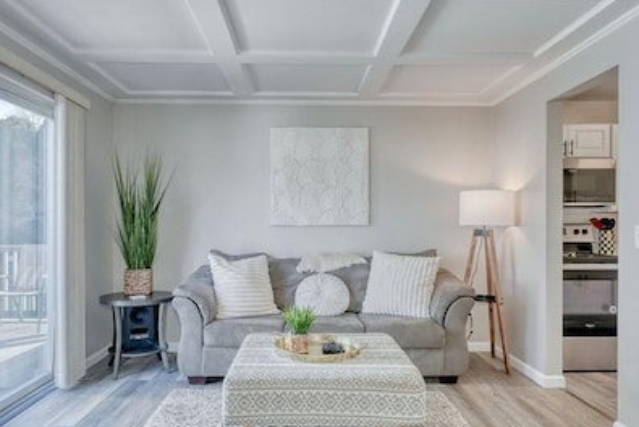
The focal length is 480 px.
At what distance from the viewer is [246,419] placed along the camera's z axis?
2305 millimetres

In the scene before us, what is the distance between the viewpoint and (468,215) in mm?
4148

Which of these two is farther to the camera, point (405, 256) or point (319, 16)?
point (405, 256)

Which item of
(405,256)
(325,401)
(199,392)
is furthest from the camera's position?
(405,256)

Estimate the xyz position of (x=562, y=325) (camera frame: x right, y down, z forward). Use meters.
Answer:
(1.92, 0.89, 3.81)

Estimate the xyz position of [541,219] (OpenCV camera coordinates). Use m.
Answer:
(1.73, 0.05, 3.78)

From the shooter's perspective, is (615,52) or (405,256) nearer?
(615,52)

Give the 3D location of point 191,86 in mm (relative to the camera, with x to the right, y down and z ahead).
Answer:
(-1135, -1120, 4240)

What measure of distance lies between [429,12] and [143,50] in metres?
1.97

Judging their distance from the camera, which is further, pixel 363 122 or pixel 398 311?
pixel 363 122

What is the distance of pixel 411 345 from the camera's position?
12.1 feet

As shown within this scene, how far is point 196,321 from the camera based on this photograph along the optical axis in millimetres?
3642

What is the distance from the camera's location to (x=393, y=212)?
4738mm

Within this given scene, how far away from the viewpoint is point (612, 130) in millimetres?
4288

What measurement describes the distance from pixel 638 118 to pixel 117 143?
13.9 feet

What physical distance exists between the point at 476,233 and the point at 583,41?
6.02 ft

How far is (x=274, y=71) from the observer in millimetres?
3856

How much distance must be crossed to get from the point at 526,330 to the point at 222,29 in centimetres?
332

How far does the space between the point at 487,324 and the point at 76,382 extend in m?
3.70

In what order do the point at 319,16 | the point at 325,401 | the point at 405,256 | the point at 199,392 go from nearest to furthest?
the point at 325,401 → the point at 319,16 → the point at 199,392 → the point at 405,256

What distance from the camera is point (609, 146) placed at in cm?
427

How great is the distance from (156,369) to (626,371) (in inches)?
136

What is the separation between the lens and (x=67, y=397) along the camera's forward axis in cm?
338
